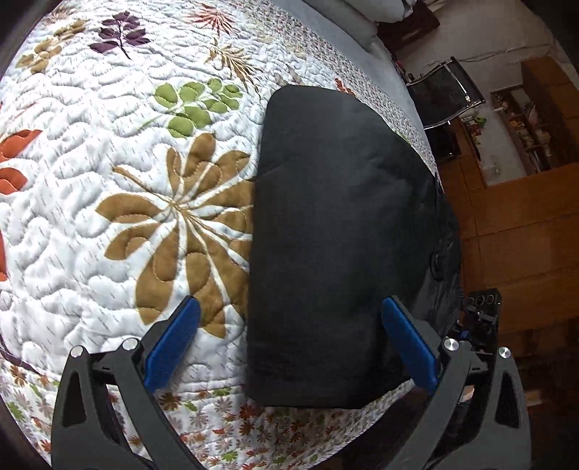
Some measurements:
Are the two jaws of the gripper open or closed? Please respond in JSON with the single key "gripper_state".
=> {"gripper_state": "open"}
Please report the distance between the lens and pixel 131,98. A rough figure will do. Reply in plain English.
=> Roughly 10 centimeters.
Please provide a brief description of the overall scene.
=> A black fabric item lies on a white quilt decorated with colourful leaf patterns. Two dark gripper fingers with blue pads extend into the view from the bottom. Wooden furniture and a dark item with a metal frame are visible in the background at the right.
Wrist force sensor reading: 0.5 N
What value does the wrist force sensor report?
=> The wrist force sensor reports 0.5 N.
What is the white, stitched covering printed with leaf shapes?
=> A quilt
Which of these two is further from the camera: the quilt at pixel 109,173, pixel 374,201? Reply in plain English.
=> Pixel 374,201, it's more distant.
